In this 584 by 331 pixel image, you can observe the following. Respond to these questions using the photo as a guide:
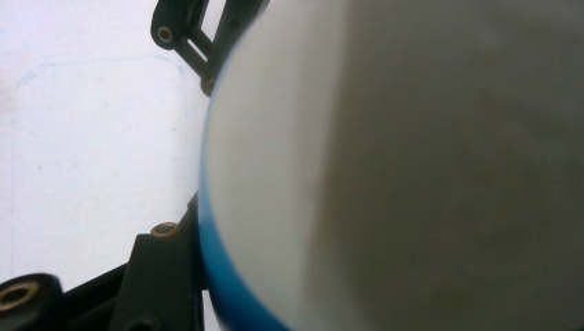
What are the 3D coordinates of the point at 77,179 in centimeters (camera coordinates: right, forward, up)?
(-21.1, 29.2, -1.4)

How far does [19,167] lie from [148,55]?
6.68 inches

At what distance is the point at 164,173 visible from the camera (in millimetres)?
287

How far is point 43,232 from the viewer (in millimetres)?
291

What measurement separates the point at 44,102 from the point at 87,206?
115 mm

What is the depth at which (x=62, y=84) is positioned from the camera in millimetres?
299

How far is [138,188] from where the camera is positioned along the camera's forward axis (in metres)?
0.288

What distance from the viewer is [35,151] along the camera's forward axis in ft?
0.972

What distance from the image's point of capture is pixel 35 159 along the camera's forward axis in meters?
0.296

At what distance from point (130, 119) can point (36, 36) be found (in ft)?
0.443

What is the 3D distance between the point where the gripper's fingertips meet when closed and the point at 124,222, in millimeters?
248

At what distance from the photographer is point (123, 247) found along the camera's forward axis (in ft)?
0.936

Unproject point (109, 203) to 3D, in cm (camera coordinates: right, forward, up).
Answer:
(-17.7, 28.8, -3.6)

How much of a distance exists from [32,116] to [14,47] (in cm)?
7.5

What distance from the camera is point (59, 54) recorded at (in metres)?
0.302

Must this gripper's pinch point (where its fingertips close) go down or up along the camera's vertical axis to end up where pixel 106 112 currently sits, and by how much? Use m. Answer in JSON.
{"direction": "up", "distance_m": 0.060}

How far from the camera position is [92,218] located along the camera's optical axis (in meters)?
0.289

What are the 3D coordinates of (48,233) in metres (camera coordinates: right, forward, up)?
(-0.238, 0.290, -0.066)

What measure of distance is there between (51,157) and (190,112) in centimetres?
14.8

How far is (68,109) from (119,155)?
7.2 centimetres

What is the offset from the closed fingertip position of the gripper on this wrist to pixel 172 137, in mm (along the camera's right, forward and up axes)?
(-125, 176, 35)
